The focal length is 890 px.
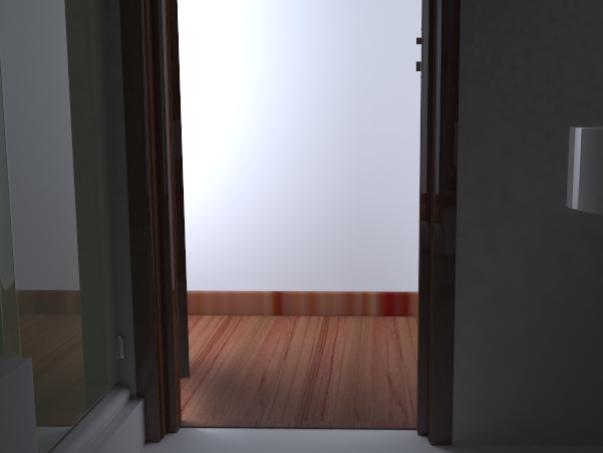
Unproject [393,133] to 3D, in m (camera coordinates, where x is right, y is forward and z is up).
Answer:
(0.40, 3.88, 0.40)

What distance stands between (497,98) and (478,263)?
16.9 inches

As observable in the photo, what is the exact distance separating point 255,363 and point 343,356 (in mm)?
334

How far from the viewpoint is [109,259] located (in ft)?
7.72

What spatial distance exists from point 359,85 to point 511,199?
168 centimetres

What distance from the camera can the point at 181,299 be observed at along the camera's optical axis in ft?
8.48

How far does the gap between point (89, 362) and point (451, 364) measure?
3.08ft

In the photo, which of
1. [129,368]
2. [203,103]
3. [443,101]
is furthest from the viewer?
[203,103]

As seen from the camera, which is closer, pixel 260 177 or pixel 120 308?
pixel 120 308

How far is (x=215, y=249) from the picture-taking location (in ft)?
13.1

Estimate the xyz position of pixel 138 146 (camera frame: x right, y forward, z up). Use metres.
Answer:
(-0.42, 2.37, 0.21)

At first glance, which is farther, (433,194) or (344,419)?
(344,419)

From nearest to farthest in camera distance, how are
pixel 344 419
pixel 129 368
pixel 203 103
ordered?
pixel 129 368 < pixel 344 419 < pixel 203 103

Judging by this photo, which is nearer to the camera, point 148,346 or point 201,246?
point 148,346

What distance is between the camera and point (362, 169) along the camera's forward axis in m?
3.91

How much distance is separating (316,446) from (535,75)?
1140 millimetres

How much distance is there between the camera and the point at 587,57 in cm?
225

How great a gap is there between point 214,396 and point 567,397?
112cm

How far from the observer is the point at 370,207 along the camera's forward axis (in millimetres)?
3925

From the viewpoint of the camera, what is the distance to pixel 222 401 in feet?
9.19

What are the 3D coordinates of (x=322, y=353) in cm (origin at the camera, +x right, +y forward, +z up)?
(8, 336, -48)

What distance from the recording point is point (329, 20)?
12.6 feet

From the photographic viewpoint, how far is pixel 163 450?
240 centimetres
